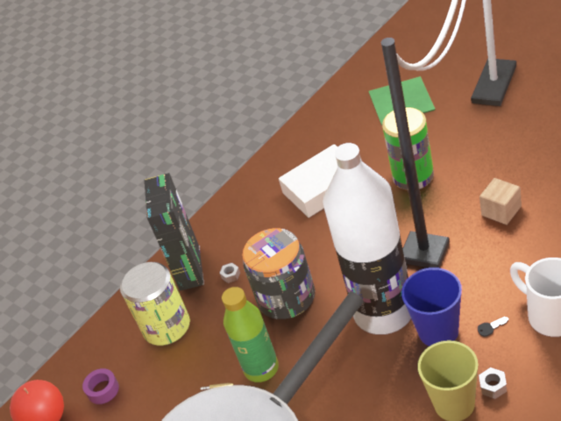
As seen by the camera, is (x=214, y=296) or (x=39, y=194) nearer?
(x=214, y=296)

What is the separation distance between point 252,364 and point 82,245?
5.735 ft

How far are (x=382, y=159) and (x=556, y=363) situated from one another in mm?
484

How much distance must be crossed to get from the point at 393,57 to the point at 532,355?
1.442 ft

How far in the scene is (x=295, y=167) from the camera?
165.5 cm

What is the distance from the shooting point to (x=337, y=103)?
5.908ft

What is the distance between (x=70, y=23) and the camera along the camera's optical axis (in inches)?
154.45

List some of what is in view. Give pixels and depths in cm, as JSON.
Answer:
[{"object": "cup", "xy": [434, 297], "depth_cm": 140.7}, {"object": "box", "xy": [310, 181], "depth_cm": 162.5}]

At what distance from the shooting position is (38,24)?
3966 mm

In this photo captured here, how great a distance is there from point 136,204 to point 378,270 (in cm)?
187.4

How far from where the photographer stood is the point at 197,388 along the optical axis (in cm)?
143.5

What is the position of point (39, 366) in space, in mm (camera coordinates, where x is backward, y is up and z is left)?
(-2750, -420, 649)

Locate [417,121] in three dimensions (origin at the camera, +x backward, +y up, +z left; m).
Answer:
(-1.538, 0.134, -0.207)

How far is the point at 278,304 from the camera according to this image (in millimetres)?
1457

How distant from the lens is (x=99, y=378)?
1.475m

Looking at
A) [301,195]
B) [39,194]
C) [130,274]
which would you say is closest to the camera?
[130,274]

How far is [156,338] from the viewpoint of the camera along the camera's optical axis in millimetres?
1485

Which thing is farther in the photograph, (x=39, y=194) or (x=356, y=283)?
(x=39, y=194)
